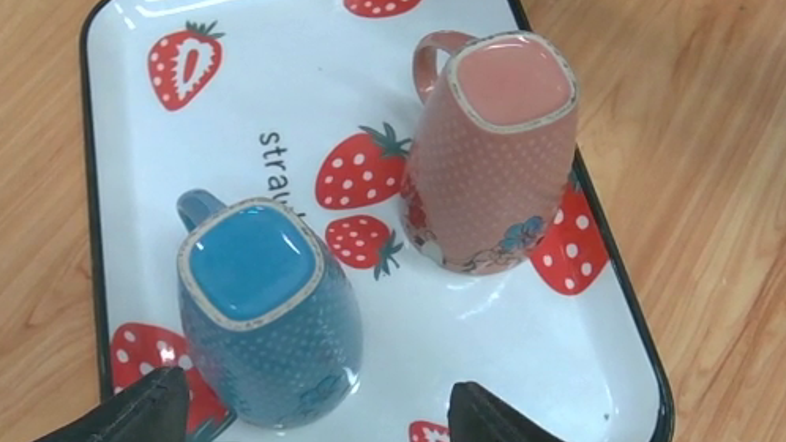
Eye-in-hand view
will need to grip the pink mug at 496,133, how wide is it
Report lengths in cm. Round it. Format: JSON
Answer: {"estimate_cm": 7}
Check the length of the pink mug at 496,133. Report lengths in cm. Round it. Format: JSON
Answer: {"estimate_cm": 12}
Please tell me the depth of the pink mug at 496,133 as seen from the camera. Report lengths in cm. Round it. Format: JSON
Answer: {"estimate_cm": 27}
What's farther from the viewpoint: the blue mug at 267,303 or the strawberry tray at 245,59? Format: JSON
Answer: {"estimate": "strawberry tray"}
